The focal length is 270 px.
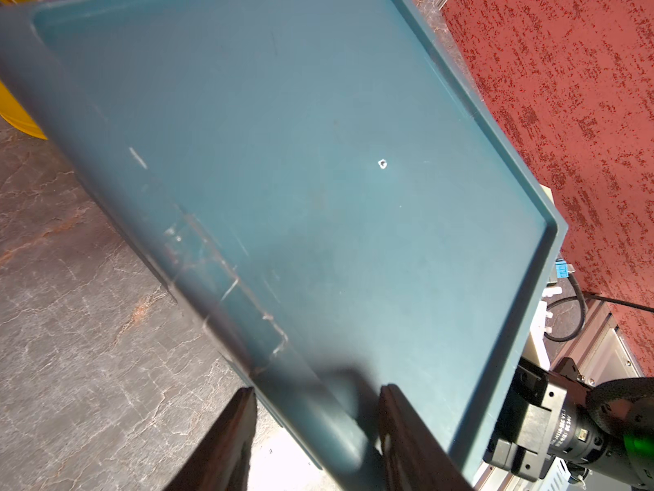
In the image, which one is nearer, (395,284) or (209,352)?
(395,284)

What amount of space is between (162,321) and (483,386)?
0.873 feet

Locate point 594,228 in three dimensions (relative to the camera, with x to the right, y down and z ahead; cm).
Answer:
(56.3, -3.4, 59.9)

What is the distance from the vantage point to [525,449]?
19.0 cm

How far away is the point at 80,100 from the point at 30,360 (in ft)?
0.837

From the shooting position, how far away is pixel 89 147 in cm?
7.2

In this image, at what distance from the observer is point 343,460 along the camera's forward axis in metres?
0.082

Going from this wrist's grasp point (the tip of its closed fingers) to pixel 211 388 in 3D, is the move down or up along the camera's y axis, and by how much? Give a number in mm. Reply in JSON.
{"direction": "down", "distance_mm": 81}

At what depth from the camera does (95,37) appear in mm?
86

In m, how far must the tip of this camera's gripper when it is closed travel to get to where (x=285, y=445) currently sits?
0.239

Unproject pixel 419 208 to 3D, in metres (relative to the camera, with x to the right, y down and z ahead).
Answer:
(0.046, -0.018, 0.139)

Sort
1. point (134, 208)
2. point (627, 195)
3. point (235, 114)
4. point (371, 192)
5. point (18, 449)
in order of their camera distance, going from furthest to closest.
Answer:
point (627, 195), point (18, 449), point (371, 192), point (235, 114), point (134, 208)

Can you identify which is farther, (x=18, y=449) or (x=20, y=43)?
(x=18, y=449)

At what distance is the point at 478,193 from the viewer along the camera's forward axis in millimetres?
164

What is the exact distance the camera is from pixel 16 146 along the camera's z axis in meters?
0.241

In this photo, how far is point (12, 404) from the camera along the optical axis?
20.4 cm

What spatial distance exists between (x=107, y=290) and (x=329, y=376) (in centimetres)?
25.5

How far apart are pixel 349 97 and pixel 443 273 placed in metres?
0.093

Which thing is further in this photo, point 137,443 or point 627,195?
point 627,195

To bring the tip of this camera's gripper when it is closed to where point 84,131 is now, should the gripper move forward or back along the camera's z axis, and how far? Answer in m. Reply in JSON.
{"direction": "back", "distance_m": 0.023}

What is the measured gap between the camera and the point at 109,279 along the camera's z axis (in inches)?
9.83

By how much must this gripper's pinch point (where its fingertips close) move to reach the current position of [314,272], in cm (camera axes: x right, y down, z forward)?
(-0.1, -4.0, 0.8)

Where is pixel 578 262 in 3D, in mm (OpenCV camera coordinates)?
(567, 35, 641)

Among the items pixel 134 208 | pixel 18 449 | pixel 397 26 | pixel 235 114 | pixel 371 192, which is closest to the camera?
pixel 134 208

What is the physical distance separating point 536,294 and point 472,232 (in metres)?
0.051

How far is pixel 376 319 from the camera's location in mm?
111

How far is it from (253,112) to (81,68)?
2.11 inches
